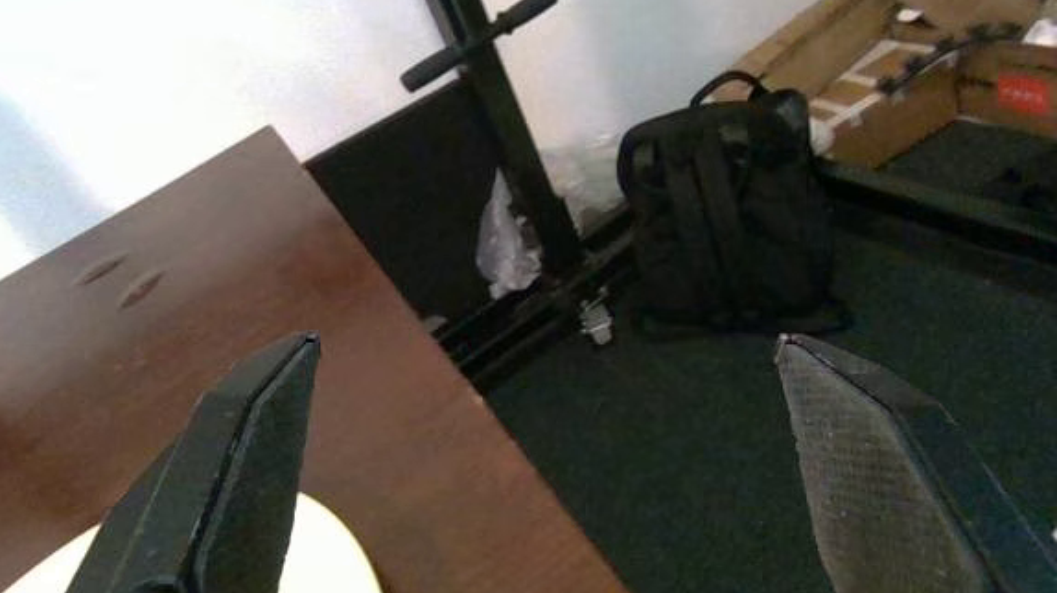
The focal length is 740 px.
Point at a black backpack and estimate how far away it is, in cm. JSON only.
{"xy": [731, 234], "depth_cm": 101.2}
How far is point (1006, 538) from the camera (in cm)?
6.7
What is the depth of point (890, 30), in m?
1.281
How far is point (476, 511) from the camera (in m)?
0.223
